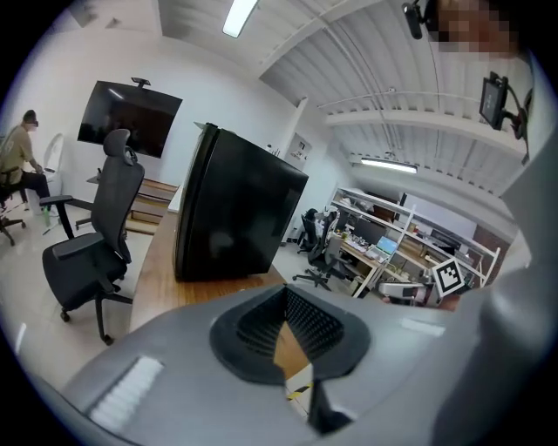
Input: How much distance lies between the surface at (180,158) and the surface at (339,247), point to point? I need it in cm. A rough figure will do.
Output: The distance is about 236 centimeters.
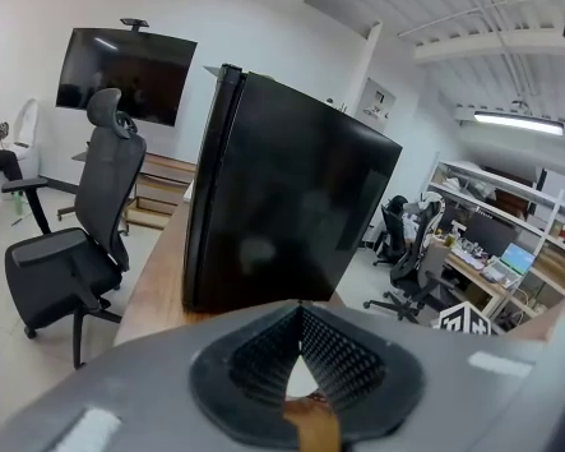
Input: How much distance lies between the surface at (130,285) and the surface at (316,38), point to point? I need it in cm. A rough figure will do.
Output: The distance is about 272 centimeters.
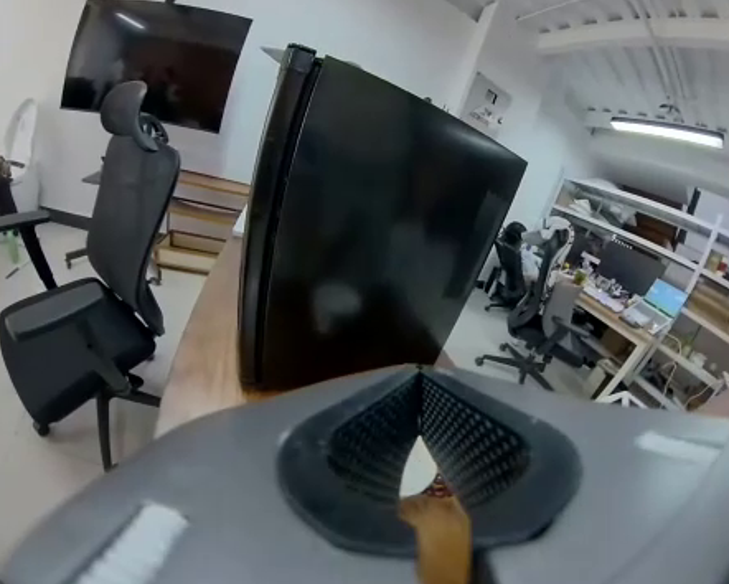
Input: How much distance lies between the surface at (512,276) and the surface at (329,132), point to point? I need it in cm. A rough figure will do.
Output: The distance is about 252 centimeters.
